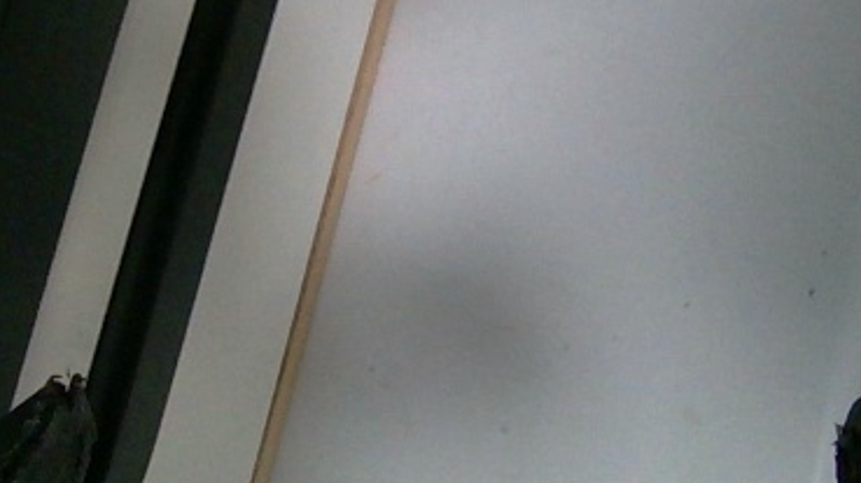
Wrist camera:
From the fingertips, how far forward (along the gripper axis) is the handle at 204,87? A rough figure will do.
about 7 centimeters
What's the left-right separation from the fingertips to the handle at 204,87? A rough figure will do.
4 centimeters to the left
